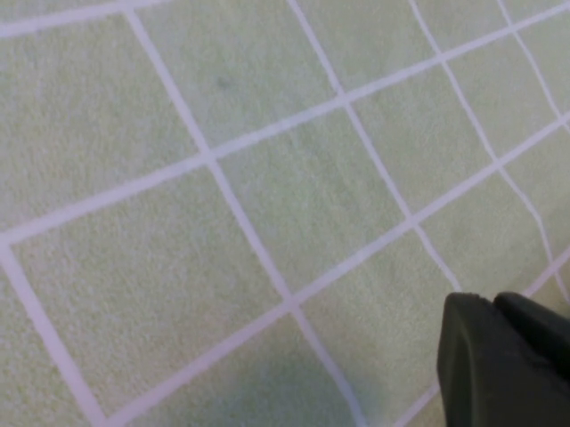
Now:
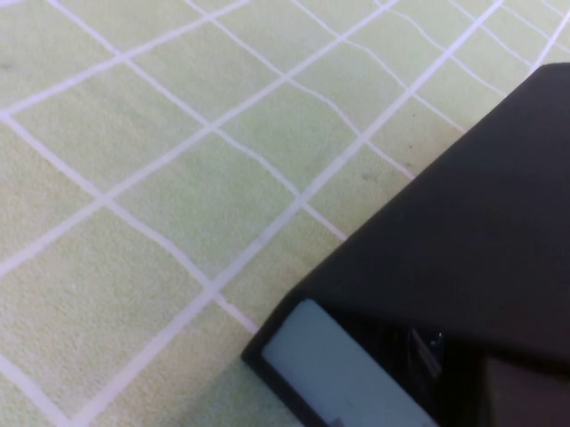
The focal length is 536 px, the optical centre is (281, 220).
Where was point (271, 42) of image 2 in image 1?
[494, 109]
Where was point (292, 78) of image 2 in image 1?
[504, 168]
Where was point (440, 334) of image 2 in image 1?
on the gripper
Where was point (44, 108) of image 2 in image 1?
[253, 156]
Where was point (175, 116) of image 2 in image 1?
[380, 196]
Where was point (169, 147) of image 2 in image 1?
[366, 240]
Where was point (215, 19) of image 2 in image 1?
[447, 62]
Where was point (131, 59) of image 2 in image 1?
[352, 103]
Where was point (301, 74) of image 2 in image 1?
[514, 163]
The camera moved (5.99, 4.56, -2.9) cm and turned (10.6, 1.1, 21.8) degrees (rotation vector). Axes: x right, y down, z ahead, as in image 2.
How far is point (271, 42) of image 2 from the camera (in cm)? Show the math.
In image 1: (494, 109)
Lens distortion: small
Without the rotation = (494, 109) rotated by (-10.6, -1.1, -21.8) degrees = (440, 142)
Parallax in x = 440 - 271 = 169 px
Pixels from centre = 440 - 281 = 159 px
Depth = (focal length * move right - pixels from centre * move ahead) / parallax = (536 * 5.99 - 159 * (-2.9)) / 169 = (3210.64 - (-461.1)) / 169 = 3671.74 / 169 = 21.7 cm
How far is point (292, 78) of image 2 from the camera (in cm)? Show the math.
In image 1: (504, 168)
Lens distortion: small
Without the rotation = (504, 168) rotated by (-10.6, -1.1, -21.8) degrees = (473, 189)
Parallax in x = 473 - 292 = 181 px
Pixels from centre = 473 - 281 = 192 px
Depth = (focal length * move right - pixels from centre * move ahead) / parallax = (536 * 5.99 - 192 * (-2.9)) / 181 = (3210.64 - (-556.8)) / 181 = 3767.44 / 181 = 20.8 cm
